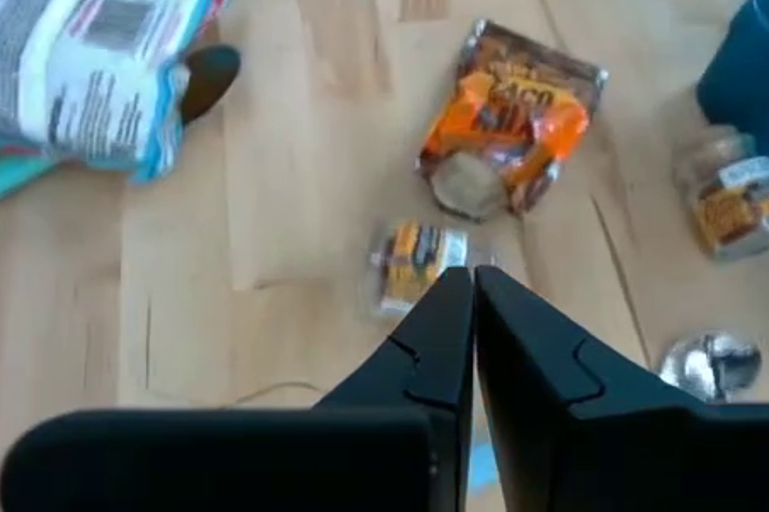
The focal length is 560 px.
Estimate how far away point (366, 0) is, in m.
0.315
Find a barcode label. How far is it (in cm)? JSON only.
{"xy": [121, 19], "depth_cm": 23.2}
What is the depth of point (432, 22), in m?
0.314
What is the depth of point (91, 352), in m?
0.223
